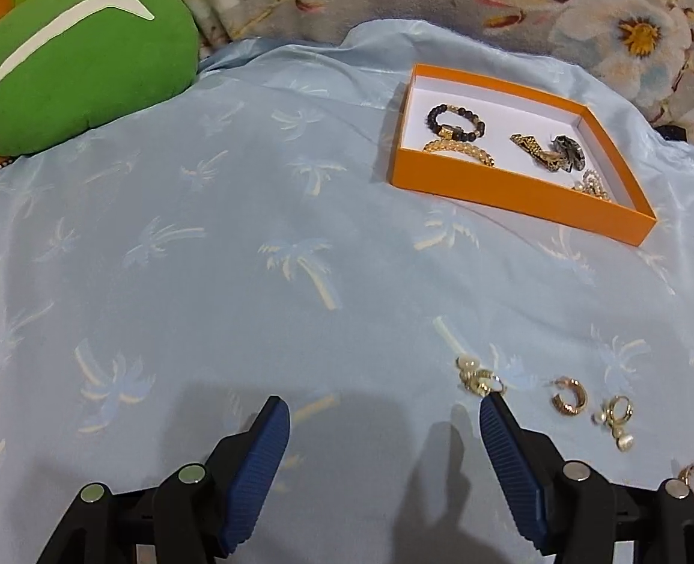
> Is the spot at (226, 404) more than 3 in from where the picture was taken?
yes
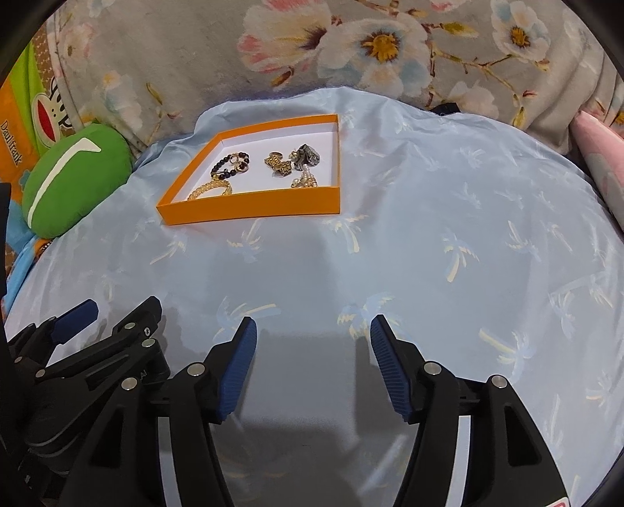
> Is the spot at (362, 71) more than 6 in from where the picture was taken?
yes
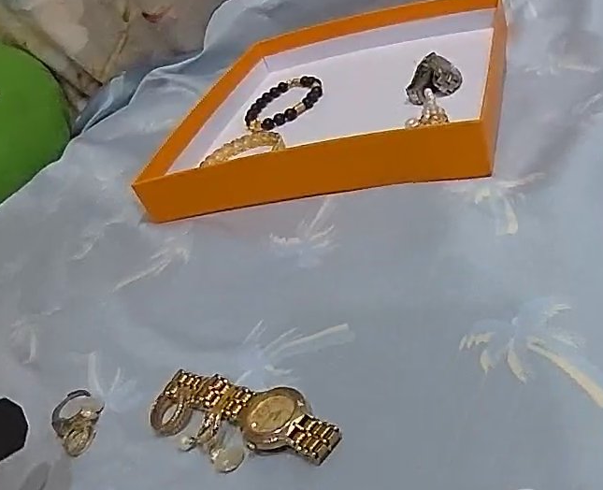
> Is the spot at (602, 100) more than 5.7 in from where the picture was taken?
yes
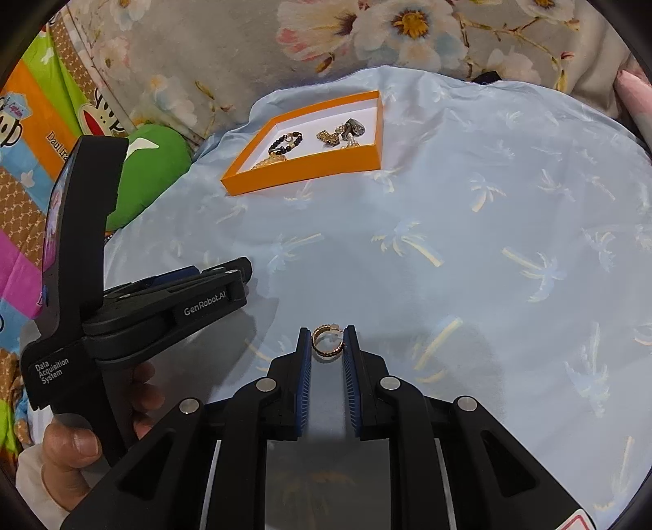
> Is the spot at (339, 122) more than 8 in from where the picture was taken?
yes
